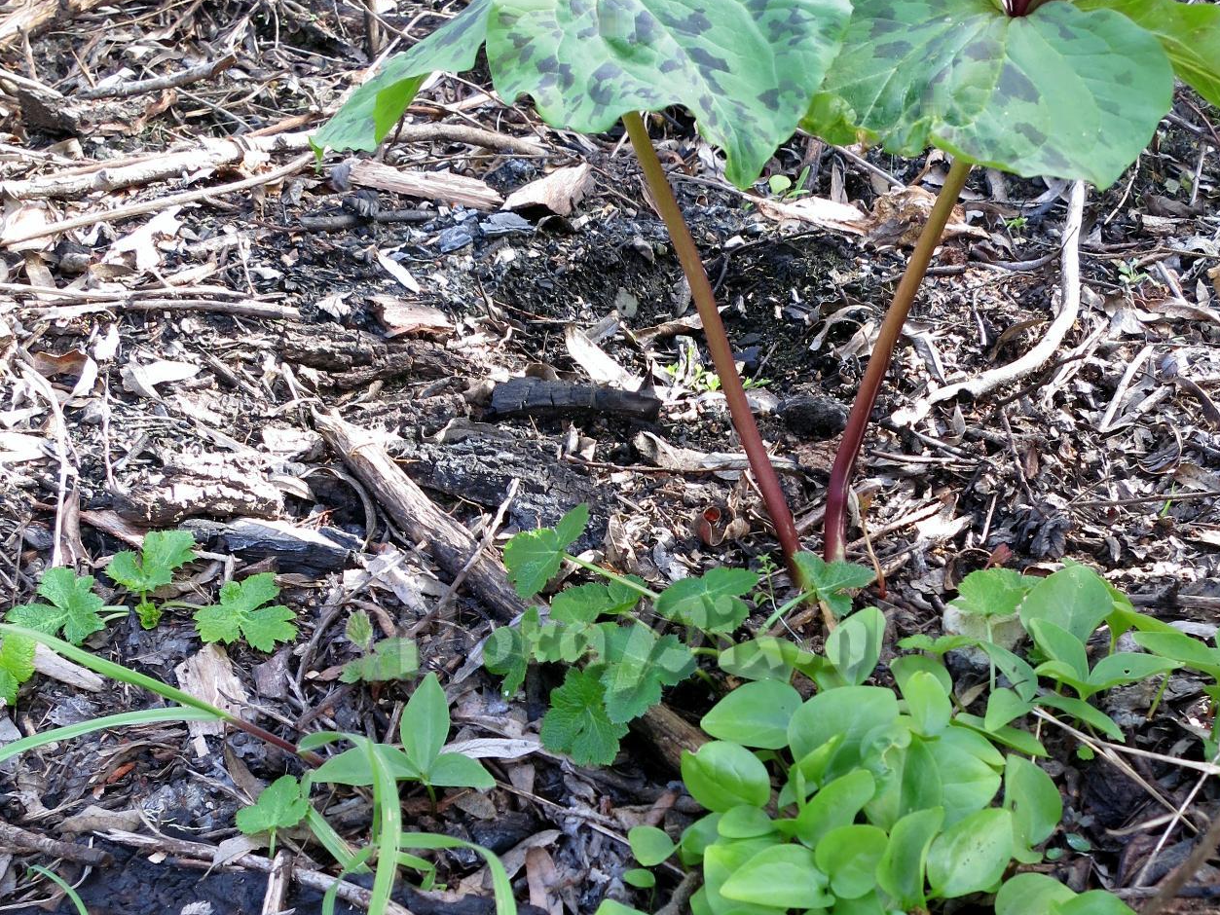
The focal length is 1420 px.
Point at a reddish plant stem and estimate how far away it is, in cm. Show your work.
Position in the image: (716, 339)
Edges: (634, 117), (797, 580)
Span in pixels = √((797 - 634)² + (580 - 117)²) = 491 px
Physical span ≈ 20.5 cm
Depth = focal length · physical span / span in pixels = 1420 · 20.5 / 491 = 59.3 cm
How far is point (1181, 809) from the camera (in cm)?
55.3
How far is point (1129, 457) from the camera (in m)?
0.740
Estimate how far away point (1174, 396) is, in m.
0.773
